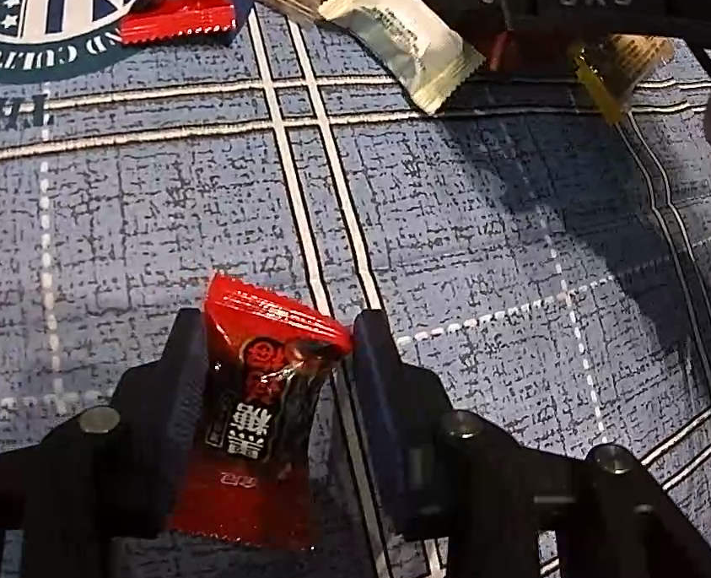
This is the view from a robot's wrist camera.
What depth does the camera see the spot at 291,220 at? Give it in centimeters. 14
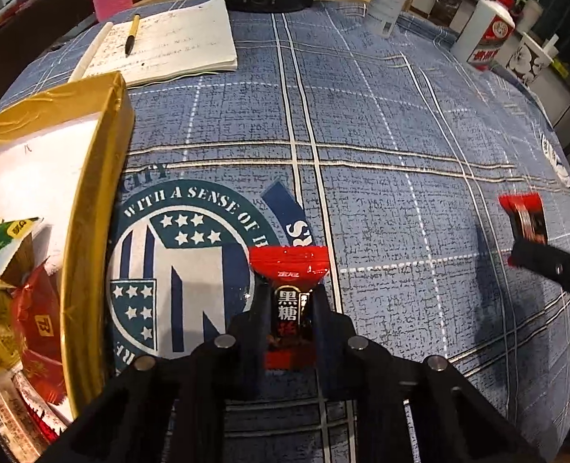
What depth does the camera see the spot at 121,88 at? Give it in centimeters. 13
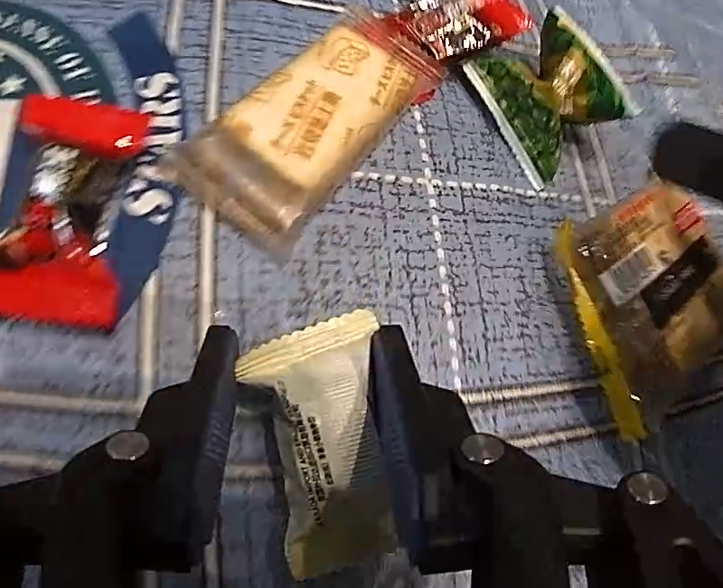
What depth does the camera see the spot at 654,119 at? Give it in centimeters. 24
